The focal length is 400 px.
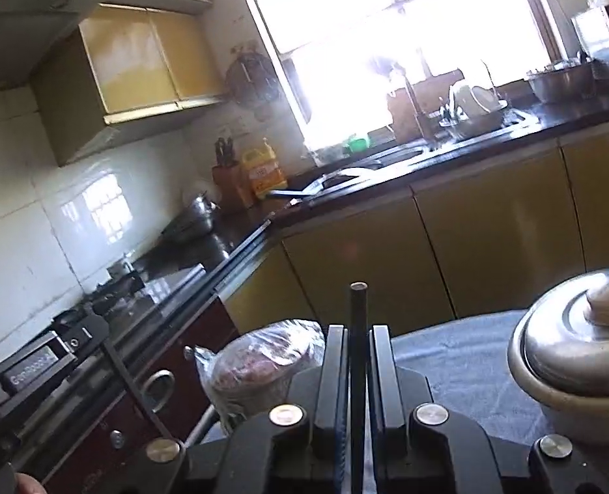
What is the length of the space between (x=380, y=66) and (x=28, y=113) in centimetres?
125.3

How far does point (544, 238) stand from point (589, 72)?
0.66 meters

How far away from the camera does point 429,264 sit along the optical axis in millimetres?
1104

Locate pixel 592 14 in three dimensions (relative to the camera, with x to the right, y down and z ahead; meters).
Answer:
(0.909, -0.756, 0.878)

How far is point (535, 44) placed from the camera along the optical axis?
128.4 centimetres

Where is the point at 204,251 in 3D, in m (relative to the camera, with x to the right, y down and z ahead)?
(-0.305, 0.015, 1.197)

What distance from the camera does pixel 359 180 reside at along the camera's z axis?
1.17m

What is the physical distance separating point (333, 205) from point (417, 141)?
514 millimetres

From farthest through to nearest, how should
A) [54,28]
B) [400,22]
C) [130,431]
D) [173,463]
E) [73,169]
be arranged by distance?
[400,22] > [73,169] > [54,28] > [130,431] > [173,463]

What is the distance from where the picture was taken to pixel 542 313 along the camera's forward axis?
1.209 ft

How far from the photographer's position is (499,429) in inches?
15.11

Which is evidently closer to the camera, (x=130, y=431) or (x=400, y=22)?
(x=130, y=431)

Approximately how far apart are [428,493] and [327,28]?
5.712 feet

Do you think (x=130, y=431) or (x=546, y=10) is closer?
(x=130, y=431)

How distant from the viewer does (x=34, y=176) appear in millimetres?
1081

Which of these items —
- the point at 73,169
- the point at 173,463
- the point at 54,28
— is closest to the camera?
the point at 173,463

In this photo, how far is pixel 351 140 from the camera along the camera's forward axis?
5.382 ft

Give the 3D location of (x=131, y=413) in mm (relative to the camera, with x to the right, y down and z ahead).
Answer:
(-303, 285, 602)

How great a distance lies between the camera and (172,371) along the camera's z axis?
718 mm

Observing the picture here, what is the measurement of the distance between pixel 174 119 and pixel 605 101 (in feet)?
5.02

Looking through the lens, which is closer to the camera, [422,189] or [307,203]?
[422,189]

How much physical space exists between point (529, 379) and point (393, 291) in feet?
2.82

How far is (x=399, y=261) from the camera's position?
112.9 centimetres
